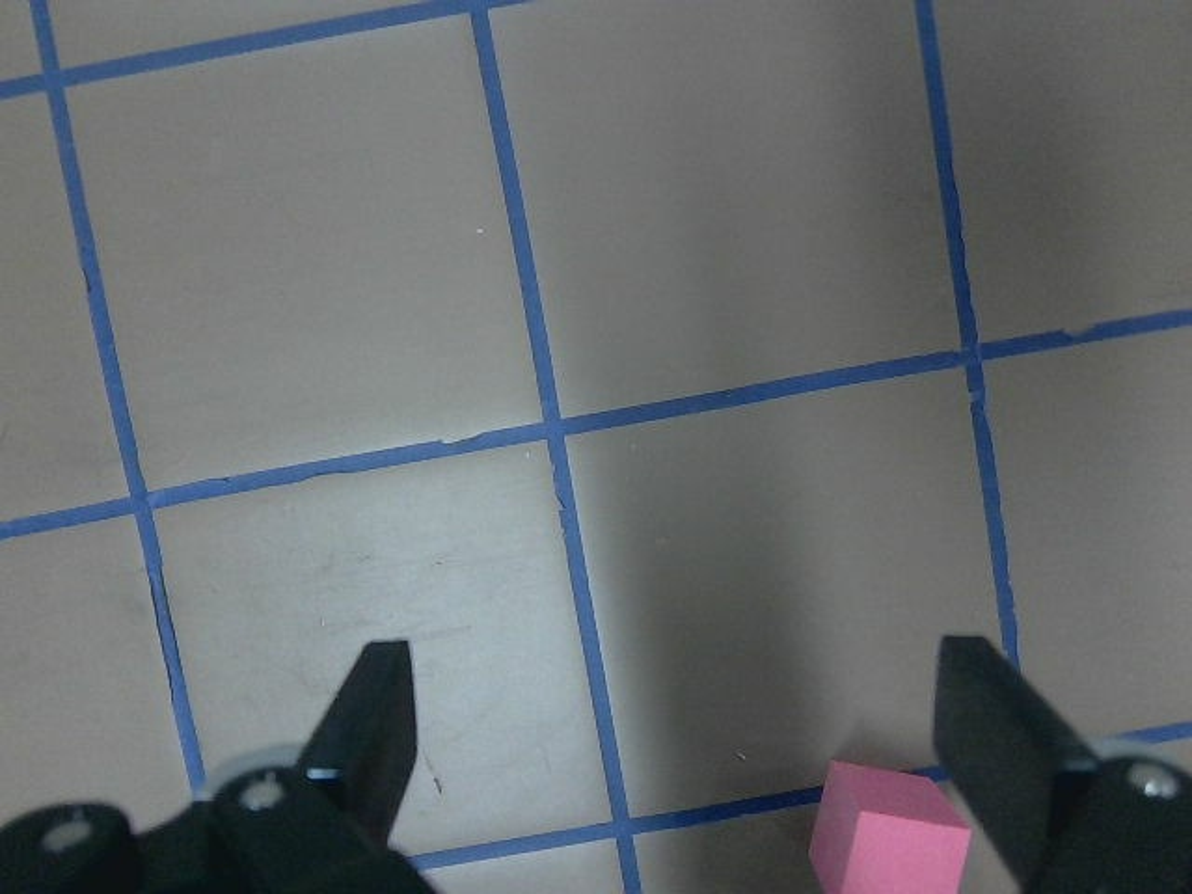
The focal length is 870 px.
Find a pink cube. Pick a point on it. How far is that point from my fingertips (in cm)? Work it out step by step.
Where the fingertips would meet: at (673, 655), depth ≈ 15.9 cm
Pink cube: at (887, 837), depth ≈ 44.8 cm
Forward = object depth − fingertip depth = 44.8 − 15.9 = 28.9 cm
Right of the fingertips ≈ 13.1 cm
Down from the fingertips ≈ 16.4 cm
Straight-line distance = √(forward² + right² + down²) = √(28.9² + 13.1² + 16.4²) = 35.7 cm
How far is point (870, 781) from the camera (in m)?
0.485
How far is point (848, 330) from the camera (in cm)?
48.8
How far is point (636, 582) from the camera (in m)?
0.498
